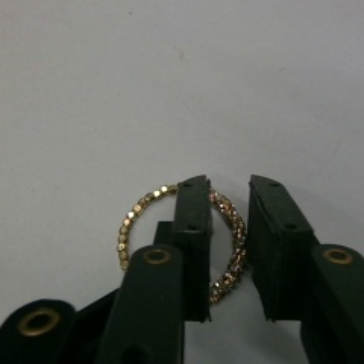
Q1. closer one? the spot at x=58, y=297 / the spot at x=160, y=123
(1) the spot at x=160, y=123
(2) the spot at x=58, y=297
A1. 2

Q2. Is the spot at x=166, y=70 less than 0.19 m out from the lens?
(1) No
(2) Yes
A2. 2

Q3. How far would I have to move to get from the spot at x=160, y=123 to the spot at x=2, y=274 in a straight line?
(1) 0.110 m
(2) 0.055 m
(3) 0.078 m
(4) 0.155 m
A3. 3

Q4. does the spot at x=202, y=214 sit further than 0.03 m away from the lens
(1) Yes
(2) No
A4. 1

